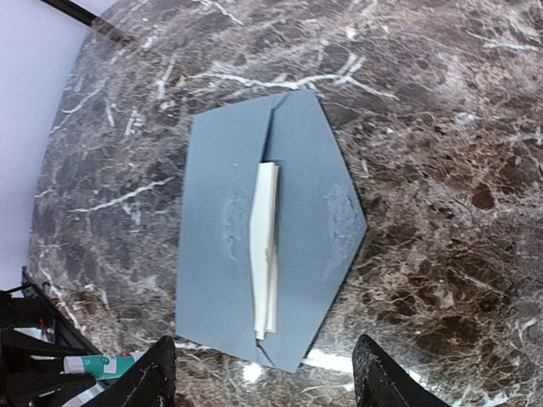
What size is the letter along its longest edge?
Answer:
13.6 centimetres.
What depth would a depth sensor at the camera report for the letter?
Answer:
21.3 centimetres.
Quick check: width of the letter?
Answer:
2.1 centimetres.
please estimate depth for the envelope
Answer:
23.6 centimetres.
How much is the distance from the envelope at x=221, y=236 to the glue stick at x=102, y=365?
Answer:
15.9 centimetres.
